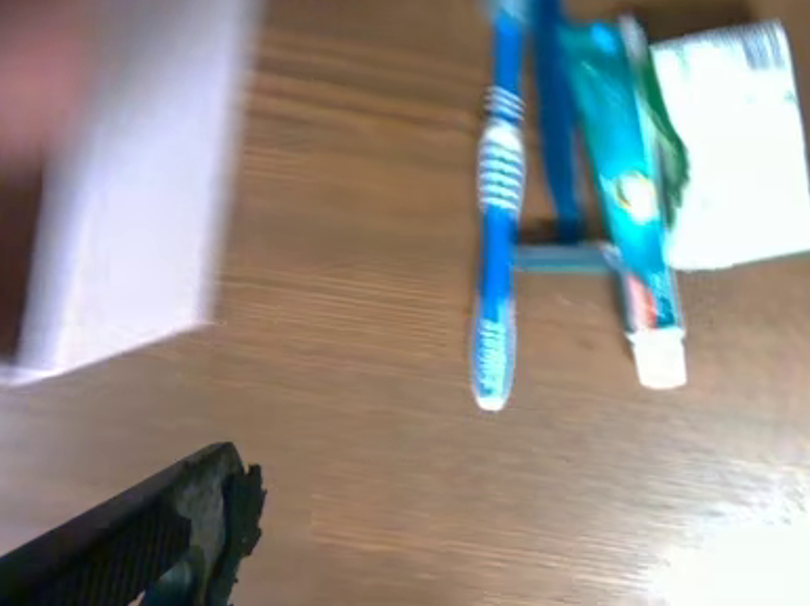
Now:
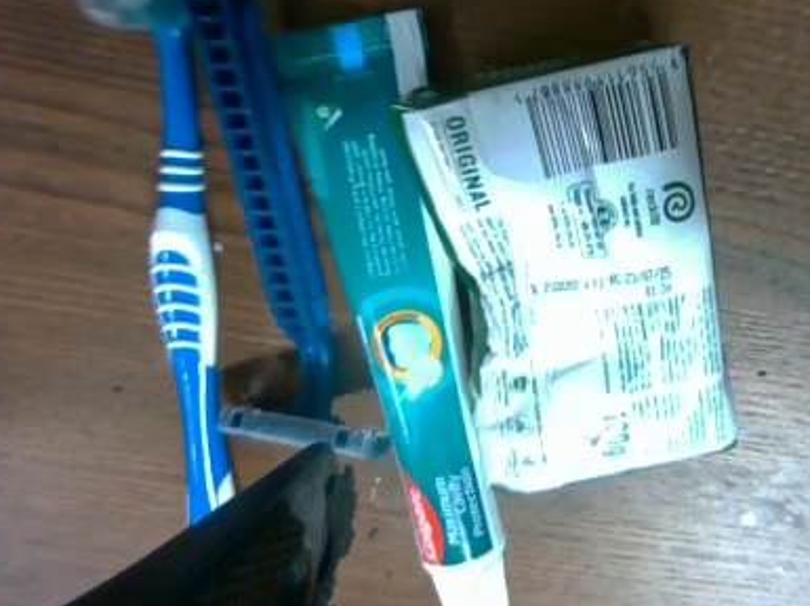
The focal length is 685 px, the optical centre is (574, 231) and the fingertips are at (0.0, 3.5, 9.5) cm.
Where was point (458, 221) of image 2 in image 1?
[674, 105]
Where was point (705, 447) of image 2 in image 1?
[801, 247]
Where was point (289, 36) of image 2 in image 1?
[570, 31]
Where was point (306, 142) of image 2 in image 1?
[580, 86]
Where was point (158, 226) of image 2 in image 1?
[491, 128]
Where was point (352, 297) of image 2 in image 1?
[602, 167]
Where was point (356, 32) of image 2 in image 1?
[603, 28]
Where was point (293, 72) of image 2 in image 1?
[574, 48]
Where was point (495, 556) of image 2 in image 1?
[679, 328]
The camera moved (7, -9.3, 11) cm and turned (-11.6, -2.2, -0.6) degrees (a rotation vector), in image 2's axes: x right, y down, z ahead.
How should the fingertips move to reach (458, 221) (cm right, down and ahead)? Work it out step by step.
Match in image 1: (674, 105)
Lens distortion: small
Without the rotation = (674, 105) rotated by (11.6, 2.2, 0.6) degrees = (710, -46)
Disparity in y = -46 - 221 = -267 px
Pixels from centre = -46 - 231 = -277 px
Depth = (focal length * move down - pixels from centre * move ahead) / disparity = (685 * (-9.3) - (-277) * 11) / (-267) = (-6370.5 - (-3047)) / (-267) = -3323.5 / (-267) = 12.4 cm
Right of the camera = (x - centre x) * depth / focal length = (458 - 574) * 12.4 / 685 = -2.1 cm
Down from the camera = (y - centre y) * depth / focal length = (221 - 231) * 12.4 / 685 = -0.2 cm
From the fingertips = (right, down, depth) - fingertips = (-2.1, -0.2, 12.4) - (0.0, 3.5, 9.5) = (-2.1, -3.7, 2.9) cm
Between the fingers? no
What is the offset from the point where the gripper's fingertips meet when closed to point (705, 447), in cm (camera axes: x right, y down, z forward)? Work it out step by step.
Match in image 1: (801, 247)
Lens distortion: small
Without the rotation = (801, 247) rotated by (11.6, 2.2, 0.6) degrees = (835, 109)
Disparity in y = 109 - 447 = -338 px
Pixels from centre = 109 - 231 = -122 px
Depth = (focal length * move down - pixels from centre * move ahead) / disparity = (685 * (-9.3) - (-122) * 11) / (-338) = (-6370.5 - (-1342)) / (-338) = -5028.5 / (-338) = 14.9 cm
Right of the camera = (x - centre x) * depth / focal length = (705 - 574) * 14.9 / 685 = 2.8 cm
Down from the camera = (y - centre y) * depth / focal length = (447 - 231) * 14.9 / 685 = 4.7 cm
From the fingertips = (right, down, depth) - fingertips = (2.8, 4.7, 14.9) - (0.0, 3.5, 9.5) = (2.8, 1.2, 5.4) cm
Between the fingers? no
